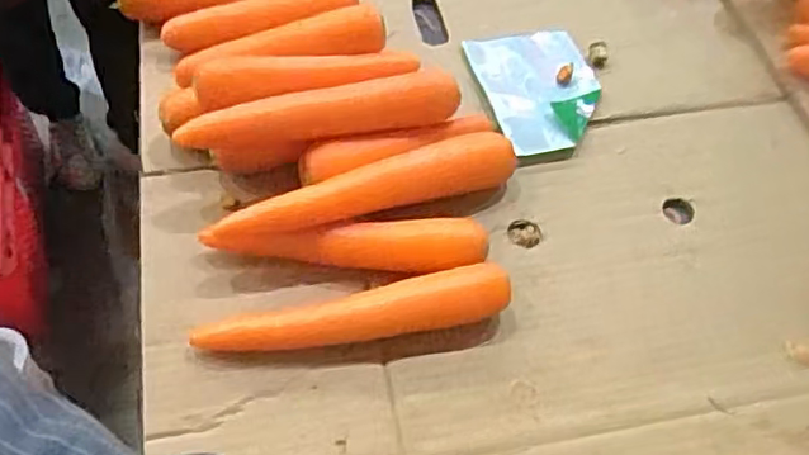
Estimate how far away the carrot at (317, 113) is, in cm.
54.1
